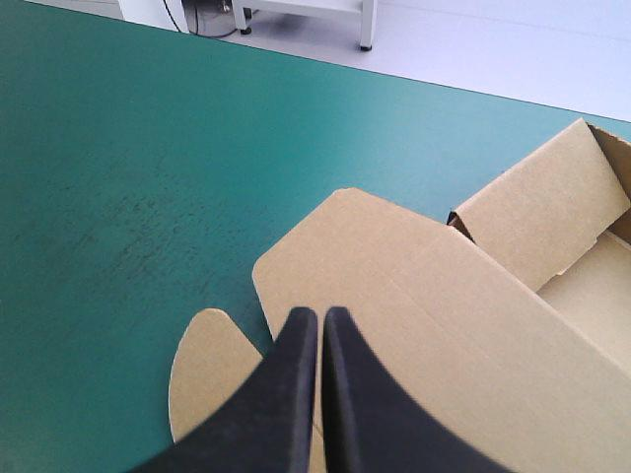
> How far back from the lens is the surface at (518, 175) (cm)?
~45 cm
> Work out how far the surface at (177, 46) is from the camera's viewpoint. [cm]
~74 cm
> Identify whichever of the surface at (250, 331) and the surface at (348, 119) lies farther from the camera.
the surface at (348, 119)
